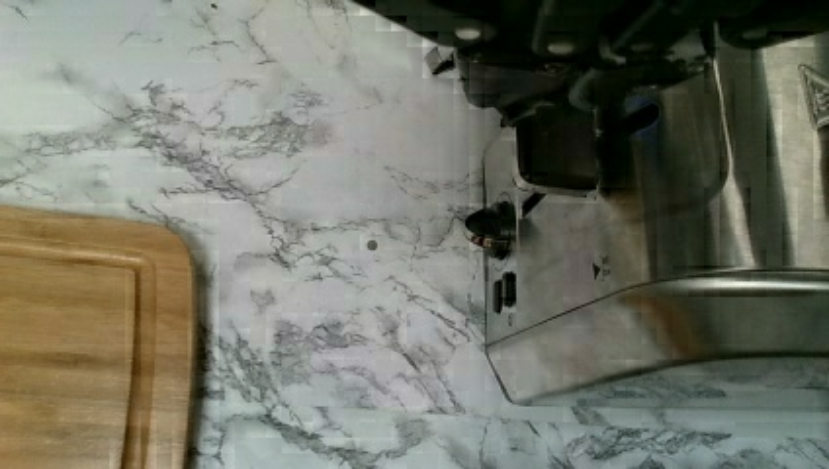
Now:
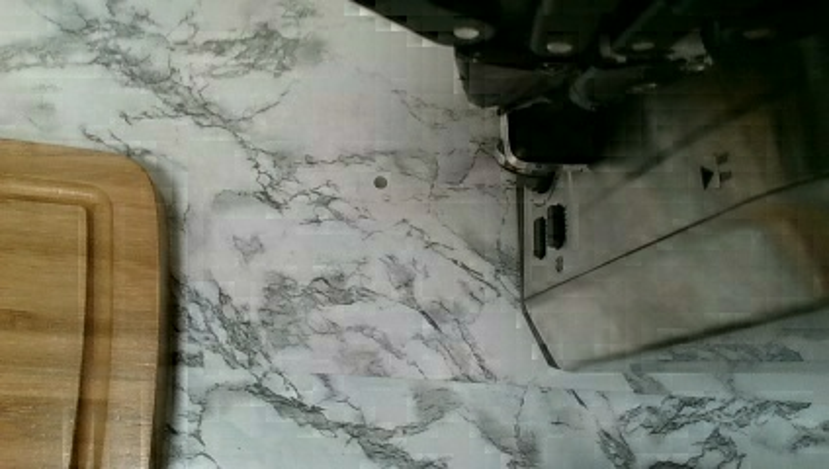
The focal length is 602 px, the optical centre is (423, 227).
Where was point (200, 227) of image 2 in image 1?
[223, 284]
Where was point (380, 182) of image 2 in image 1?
[371, 245]
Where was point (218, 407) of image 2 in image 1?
[234, 433]
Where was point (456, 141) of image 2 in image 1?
[435, 210]
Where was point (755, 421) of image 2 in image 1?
[683, 449]
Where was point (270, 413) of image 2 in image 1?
[278, 439]
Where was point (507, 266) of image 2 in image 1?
[476, 316]
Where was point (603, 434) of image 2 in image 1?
[553, 459]
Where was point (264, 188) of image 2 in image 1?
[277, 250]
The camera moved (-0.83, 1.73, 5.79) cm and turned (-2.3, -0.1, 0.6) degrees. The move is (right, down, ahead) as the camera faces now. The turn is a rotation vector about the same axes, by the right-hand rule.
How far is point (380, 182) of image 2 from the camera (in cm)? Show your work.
Same point in image 1: (371, 245)
Lens distortion: small
Corrected for the turn = (371, 245) rotated by (2.3, 0.1, -0.6) degrees = (372, 221)
Shift in y = 221 - 182 = 39 px
Pixels from centre = 221 - 227 = -6 px
Depth = (focal length · move down - pixels from centre · move ahead) / shift = (602 · 1.73 - (-6) · 5.79) / 39 = (1041.46 - (-34.74)) / 39 = 1076.2 / 39 = 27.6 cm
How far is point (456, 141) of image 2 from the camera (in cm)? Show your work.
Same point in image 1: (435, 210)
Lens distortion: small
Corrected for the turn = (435, 210) rotated by (2.3, 0.1, -0.6) degrees = (436, 186)
Shift in y = 186 - 141 = 45 px
Pixels from centre = 186 - 227 = -41 px
Depth = (focal length · move down - pixels from centre · move ahead) / shift = (602 · 1.73 - (-41) · 5.79) / 45 = (1041.46 - (-237.39)) / 45 = 1278.85 / 45 = 28.4 cm
